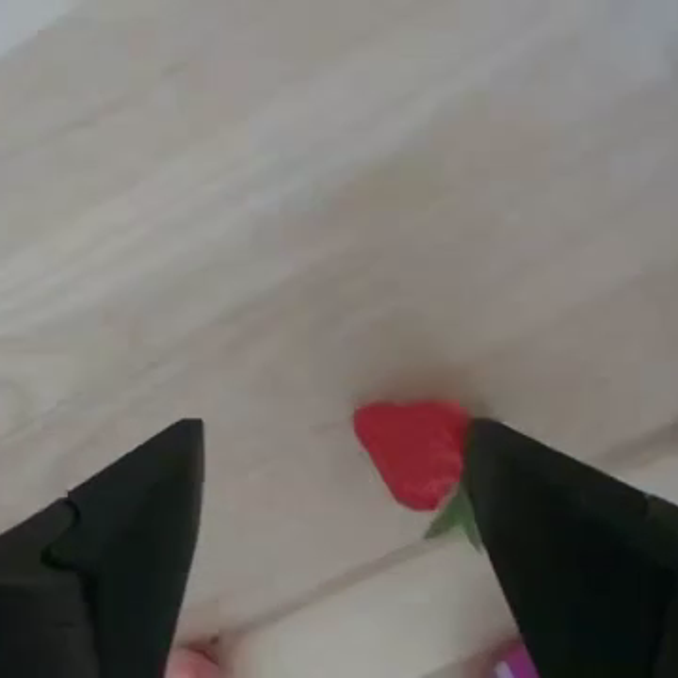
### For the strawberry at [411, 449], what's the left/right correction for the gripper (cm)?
right: 2.7 cm

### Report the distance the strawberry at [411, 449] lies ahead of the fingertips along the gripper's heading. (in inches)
2.4 in

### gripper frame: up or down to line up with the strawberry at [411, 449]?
down

